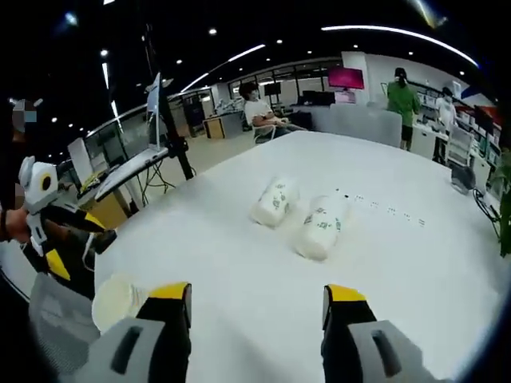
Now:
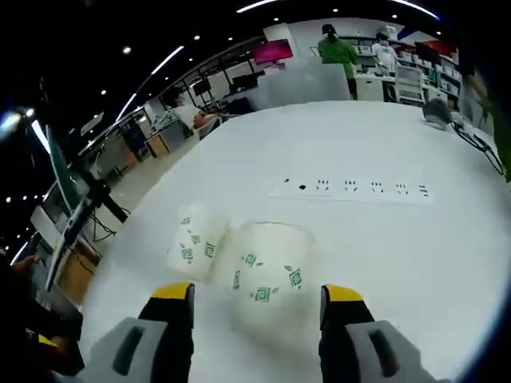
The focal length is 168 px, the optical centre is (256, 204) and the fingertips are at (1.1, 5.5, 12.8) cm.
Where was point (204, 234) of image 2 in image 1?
[288, 197]
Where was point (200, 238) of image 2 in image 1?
[285, 198]
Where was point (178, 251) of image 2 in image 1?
[271, 200]
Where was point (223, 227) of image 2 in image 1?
[296, 199]
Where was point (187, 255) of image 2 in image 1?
[276, 204]
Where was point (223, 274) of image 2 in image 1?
[288, 227]
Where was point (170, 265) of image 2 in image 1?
[263, 206]
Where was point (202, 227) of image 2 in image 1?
[288, 192]
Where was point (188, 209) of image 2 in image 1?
[281, 180]
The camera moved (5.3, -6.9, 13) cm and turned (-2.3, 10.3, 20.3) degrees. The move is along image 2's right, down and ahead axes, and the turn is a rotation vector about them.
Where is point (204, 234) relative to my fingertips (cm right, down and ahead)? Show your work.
In image 1: (288, 197)
Lens distortion: small
Without the rotation = (288, 197) rotated by (2.3, -10.3, -20.3) degrees = (253, 185)
Parallax in x = 253 - 204 = 49 px
Pixels from centre = 253 - 256 = -3 px
Depth = (focal length × move right - pixels from centre × move ahead) / parallax = (168 × 5.3 - (-3) × 13) / 49 = (890.4 - (-39)) / 49 = 929.4 / 49 = 19.0 cm
Right of the camera ≈ -6.1 cm
Down from the camera ≈ 3.5 cm
Offset = (right, down, depth) - fingertips = (-6.1, 3.5, 19.0) - (1.1, 5.5, 12.8) = (-7.2, -2.0, 6.2) cm
Would the fingertips close on that exact spot? no
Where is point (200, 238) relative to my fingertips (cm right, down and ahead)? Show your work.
In image 1: (285, 198)
Lens distortion: small
Without the rotation = (285, 198) rotated by (2.3, -10.3, -20.3) degrees = (250, 187)
Parallax in y = 187 - 238 = -51 px
Pixels from centre = 187 - 204 = -17 px
Depth = (focal length × move down - pixels from centre × move ahead) / parallax = (168 × (-6.9) - (-17) × 13) / (-51) = (-1159.2 - (-221)) / (-51) = -938.2 / (-51) = 18.4 cm
Right of the camera ≈ -6.5 cm
Down from the camera ≈ 3.9 cm
Offset = (right, down, depth) - fingertips = (-6.5, 3.9, 18.4) - (1.1, 5.5, 12.8) = (-7.6, -1.6, 5.6) cm
Would the fingertips close on that exact spot? no
